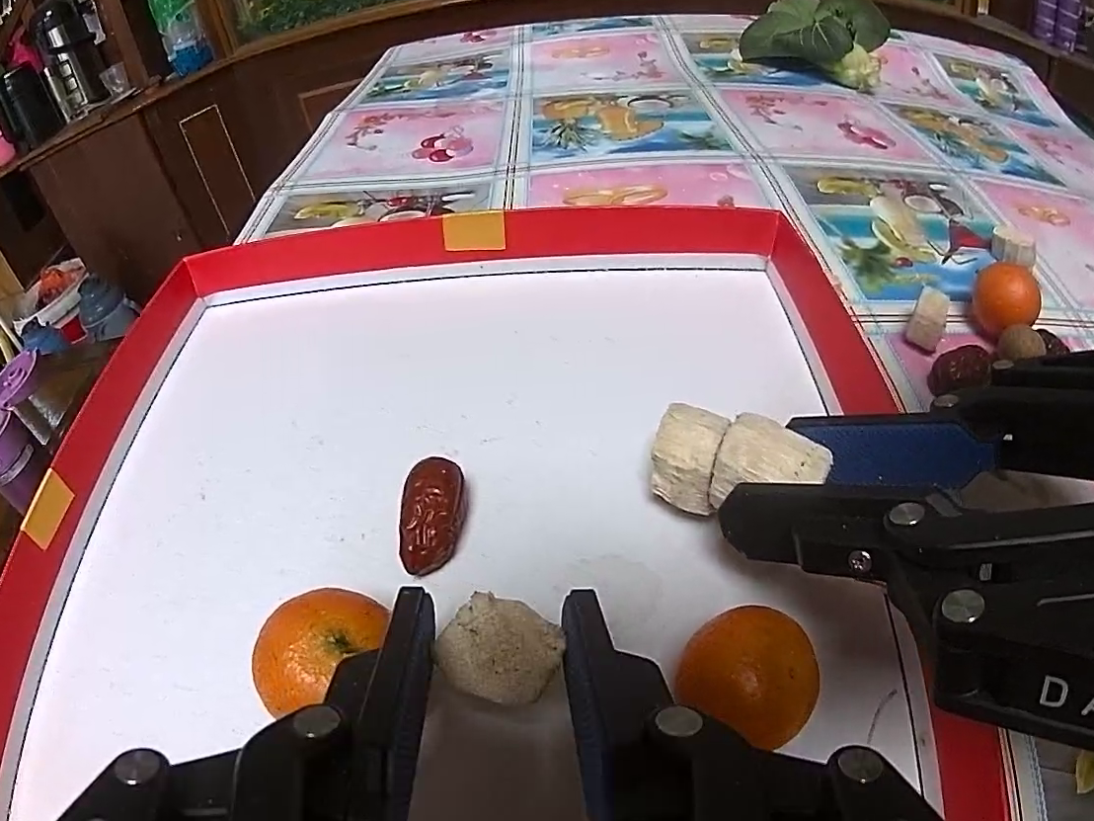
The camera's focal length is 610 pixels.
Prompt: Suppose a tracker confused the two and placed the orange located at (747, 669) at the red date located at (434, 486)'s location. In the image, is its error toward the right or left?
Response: left

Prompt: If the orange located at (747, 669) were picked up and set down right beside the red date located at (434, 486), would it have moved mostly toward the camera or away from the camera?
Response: away from the camera

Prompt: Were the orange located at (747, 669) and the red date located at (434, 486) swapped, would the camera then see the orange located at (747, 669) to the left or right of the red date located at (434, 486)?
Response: left

